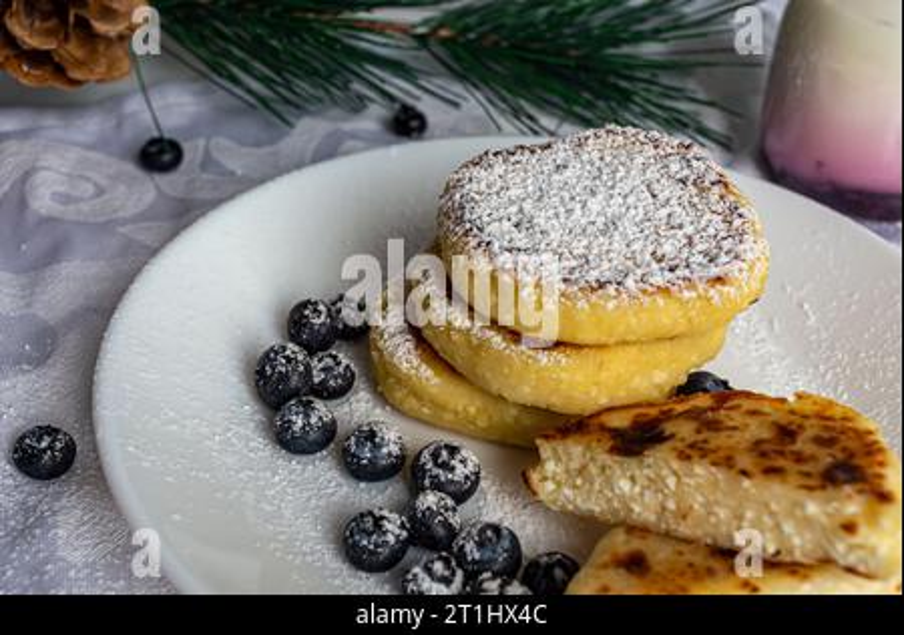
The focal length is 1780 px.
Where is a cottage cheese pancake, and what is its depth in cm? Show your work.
Location: (607, 236)
Edge pixels: (442, 207), (768, 260)
Apparent span = sqrt((768 - 442)^2 + (260 - 207)^2) = 330 px
Physical span ≈ 7.4 cm
Depth = focal length * physical span / apparent span = 1780 * 7.4 / 330 = 39.9 cm
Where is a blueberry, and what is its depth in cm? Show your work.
Location: (487, 549)
Edge pixels: (453, 543), (519, 555)
Apparent span = sqrt((519 - 453)^2 + (555 - 543)^2) = 67 px
Physical span ≈ 1.4 cm
Depth = focal length * physical span / apparent span = 1780 * 1.4 / 67 = 37.2 cm
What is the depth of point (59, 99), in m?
0.531
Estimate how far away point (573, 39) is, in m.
0.521
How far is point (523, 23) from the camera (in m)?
0.516
